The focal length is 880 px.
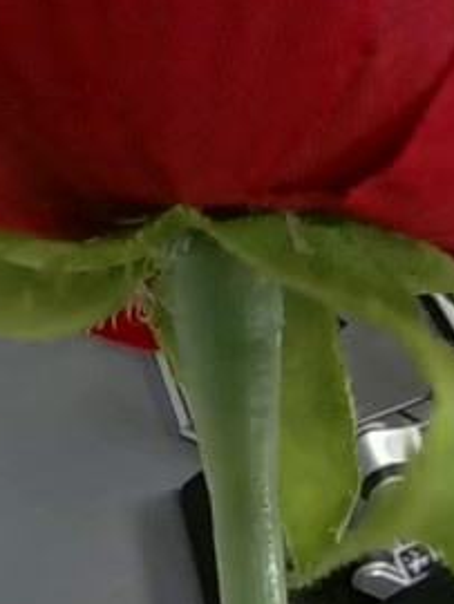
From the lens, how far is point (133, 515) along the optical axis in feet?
7.05

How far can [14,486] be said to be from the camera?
1904 mm

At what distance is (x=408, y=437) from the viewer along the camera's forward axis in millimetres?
2047

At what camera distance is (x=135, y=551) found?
6.750 feet

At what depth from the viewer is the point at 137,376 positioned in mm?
2666

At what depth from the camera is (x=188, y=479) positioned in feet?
7.86

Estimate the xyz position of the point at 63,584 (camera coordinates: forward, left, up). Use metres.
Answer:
(1.803, 0.346, -0.599)

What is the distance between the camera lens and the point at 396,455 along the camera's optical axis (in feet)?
6.55

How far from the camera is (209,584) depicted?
2139 mm

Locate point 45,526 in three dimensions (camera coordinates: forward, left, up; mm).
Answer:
(1890, 398, -495)

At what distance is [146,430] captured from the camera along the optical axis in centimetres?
248.0
